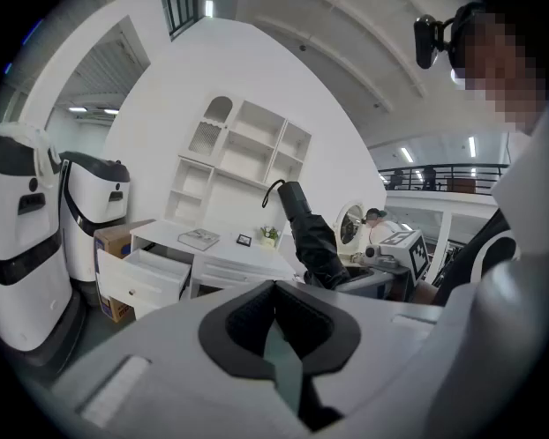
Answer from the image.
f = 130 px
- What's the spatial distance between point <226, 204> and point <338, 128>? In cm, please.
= 182.5
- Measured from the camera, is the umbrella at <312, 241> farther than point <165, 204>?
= no
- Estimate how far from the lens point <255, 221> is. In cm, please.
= 136.4
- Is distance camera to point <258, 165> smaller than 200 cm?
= yes
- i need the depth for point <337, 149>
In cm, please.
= 158.9
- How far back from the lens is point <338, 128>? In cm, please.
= 156.0
